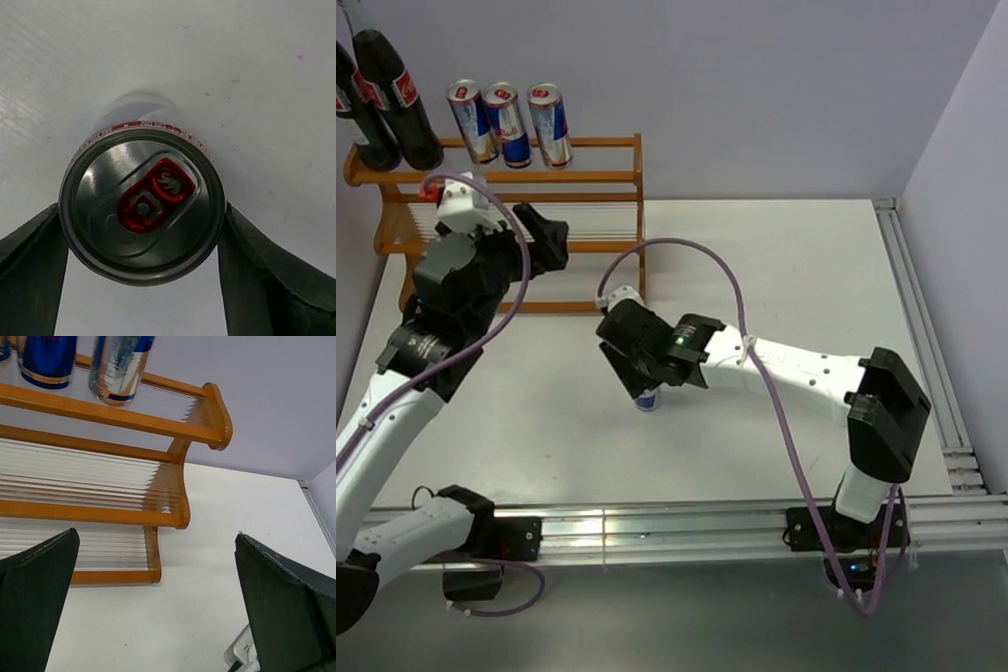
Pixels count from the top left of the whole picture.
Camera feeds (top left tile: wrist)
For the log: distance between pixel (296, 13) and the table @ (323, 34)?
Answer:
21 millimetres.
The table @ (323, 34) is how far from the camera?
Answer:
254 millimetres.
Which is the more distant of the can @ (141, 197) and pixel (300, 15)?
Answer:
Pixel (300, 15).
